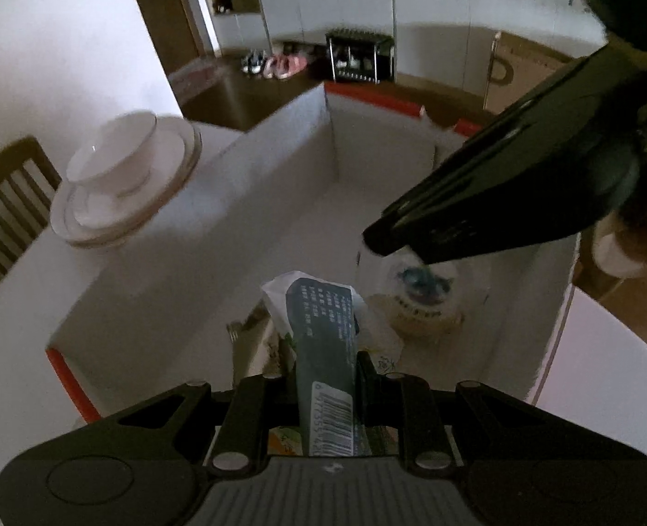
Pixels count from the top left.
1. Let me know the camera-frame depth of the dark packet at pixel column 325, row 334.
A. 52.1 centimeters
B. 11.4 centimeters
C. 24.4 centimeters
B
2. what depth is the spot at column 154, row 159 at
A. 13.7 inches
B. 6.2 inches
A
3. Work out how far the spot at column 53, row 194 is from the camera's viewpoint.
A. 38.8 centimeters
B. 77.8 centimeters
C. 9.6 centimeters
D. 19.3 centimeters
B
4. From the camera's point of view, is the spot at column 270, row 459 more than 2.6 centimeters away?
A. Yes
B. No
A
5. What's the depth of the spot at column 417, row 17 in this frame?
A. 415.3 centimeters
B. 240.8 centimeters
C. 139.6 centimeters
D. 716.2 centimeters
C
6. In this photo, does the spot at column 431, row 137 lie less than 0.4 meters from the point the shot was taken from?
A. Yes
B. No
A
